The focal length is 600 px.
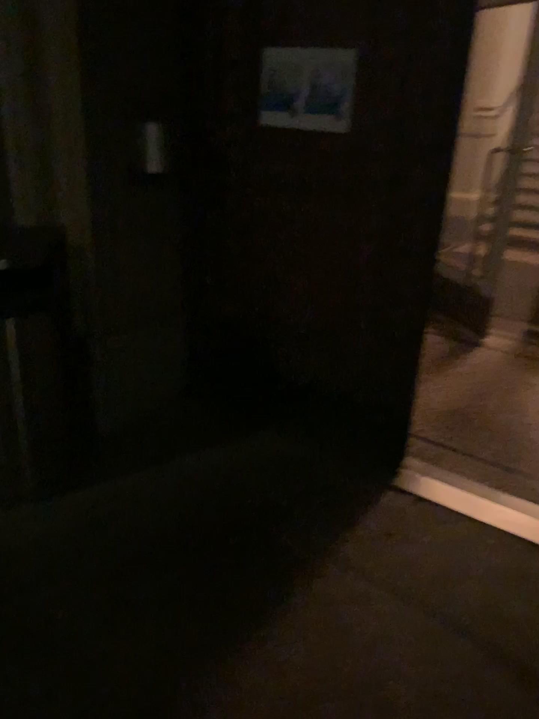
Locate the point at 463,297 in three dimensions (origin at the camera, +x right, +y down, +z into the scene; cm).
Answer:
(134, -37, 412)

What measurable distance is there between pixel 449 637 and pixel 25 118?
2428 millimetres

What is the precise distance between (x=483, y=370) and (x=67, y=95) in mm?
2836

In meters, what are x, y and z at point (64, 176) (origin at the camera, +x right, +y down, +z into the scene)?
(-0.83, -0.71, 2.43)

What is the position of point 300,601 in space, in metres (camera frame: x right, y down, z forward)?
(0.11, 0.83, 1.99)

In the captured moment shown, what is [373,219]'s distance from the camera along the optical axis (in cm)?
237

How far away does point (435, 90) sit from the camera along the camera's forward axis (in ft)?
6.81

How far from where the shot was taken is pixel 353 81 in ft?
7.40

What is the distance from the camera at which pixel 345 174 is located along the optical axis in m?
2.39

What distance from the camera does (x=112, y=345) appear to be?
285 centimetres

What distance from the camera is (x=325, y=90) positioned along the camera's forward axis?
2330 millimetres

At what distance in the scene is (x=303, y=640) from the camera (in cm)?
185

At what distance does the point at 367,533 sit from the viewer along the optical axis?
2316 mm

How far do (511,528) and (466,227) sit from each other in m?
2.25

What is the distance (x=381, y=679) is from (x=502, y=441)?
1637 millimetres

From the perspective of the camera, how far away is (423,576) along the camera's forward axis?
83.6 inches
